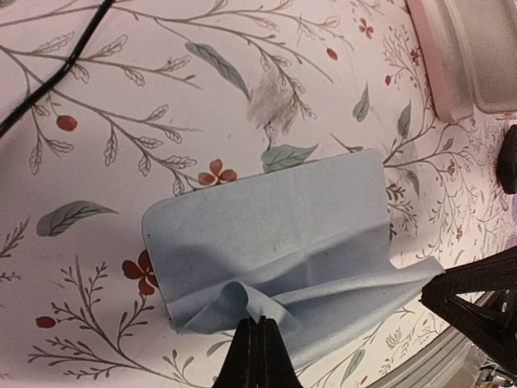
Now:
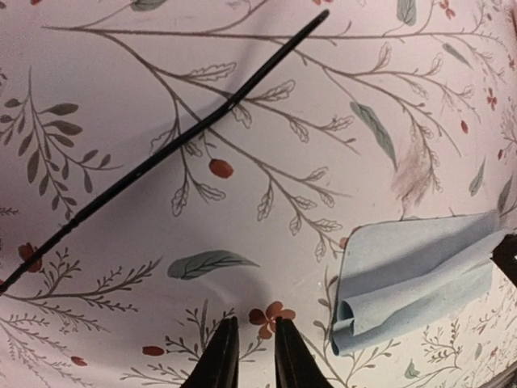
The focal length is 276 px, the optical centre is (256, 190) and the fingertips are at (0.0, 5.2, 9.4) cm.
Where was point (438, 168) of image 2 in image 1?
[304, 94]
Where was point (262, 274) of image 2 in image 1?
[123, 221]
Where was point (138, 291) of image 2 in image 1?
[17, 256]
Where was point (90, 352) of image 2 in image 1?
out of view
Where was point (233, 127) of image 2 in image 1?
[73, 85]
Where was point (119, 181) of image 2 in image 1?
out of view
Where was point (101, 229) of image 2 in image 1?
out of view
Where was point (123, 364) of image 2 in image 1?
[24, 342]
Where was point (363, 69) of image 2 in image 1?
[197, 14]
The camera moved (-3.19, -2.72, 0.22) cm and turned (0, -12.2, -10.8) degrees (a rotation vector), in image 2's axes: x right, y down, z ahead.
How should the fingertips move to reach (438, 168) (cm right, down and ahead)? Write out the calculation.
Match in image 1: (304, 94)
Lens distortion: large, but it mostly cancels out here
Corrected for the turn = (304, 94) rotated by (0, 12.2, 10.8) degrees = (387, 104)
Parallax in y = 104 - 168 = -64 px
Pixels from centre = 104 - 190 = -86 px
Depth = (focal length * move down - pixels from centre * move ahead) / parallax = (276 * (-2.72) - (-86) * 0.22) / (-64) = (-750.72 - (-18.92)) / (-64) = -731.8 / (-64) = 11.4 cm
Right of the camera ~ 8.9 cm
Down from the camera ~ -1.1 cm
From the fingertips = (right, down, depth) - fingertips = (8.9, -1.1, 11.4) - (0.0, 5.2, 9.4) = (8.9, -6.3, 2.0) cm
Would closing now pinch that exact spot? no
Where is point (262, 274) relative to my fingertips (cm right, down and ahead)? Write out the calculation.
Match in image 1: (123, 221)
Lens distortion: too large to triangulate
Depth ~ 9.9 cm
Right of the camera = (x - centre x) * depth / focal length = (262 - 256) * 9.9 / 276 = 0.2 cm
Down from the camera = (y - centre y) * depth / focal length = (274 - 190) * 9.9 / 276 = 3.0 cm
From the fingertips = (right, down, depth) - fingertips = (0.2, 3.0, 9.9) - (0.0, 5.2, 9.4) = (0.2, -2.2, 0.5) cm
Would closing now pinch that exact spot? maybe
